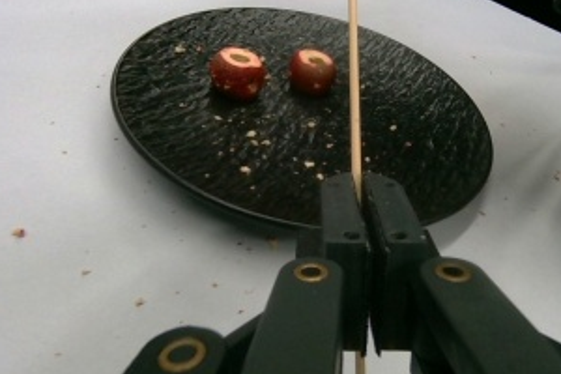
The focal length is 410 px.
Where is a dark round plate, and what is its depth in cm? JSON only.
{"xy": [251, 154], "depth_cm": 19.6}
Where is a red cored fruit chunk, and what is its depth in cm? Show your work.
Pixel: (238, 68)
Edges: (211, 59), (262, 84)
Span in pixels = sqrt((262 - 211)^2 + (84 - 59)^2) = 57 px
True span: about 3.0 cm
Depth = focal length * true span / span in pixels = 410 * 3.0 / 57 = 21.6 cm
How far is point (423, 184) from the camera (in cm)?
20.0
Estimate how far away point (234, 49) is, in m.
0.230
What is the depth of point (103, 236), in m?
0.161
